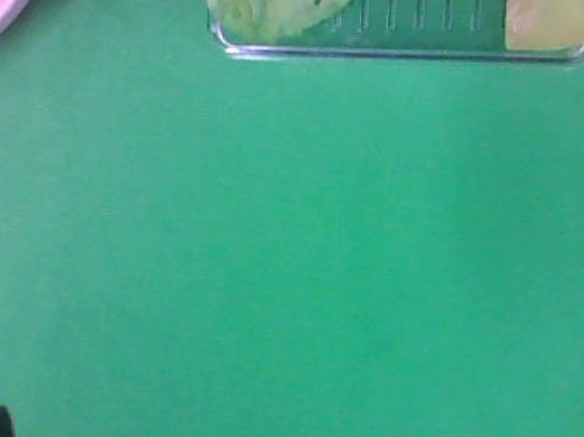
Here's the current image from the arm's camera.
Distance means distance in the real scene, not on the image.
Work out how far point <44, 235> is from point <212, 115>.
Around 9.8 centimetres.
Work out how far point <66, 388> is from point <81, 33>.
Around 16.3 centimetres.
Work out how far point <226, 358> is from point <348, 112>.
Around 12.2 centimetres.
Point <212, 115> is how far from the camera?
Somewhere near 33.4 centimetres.
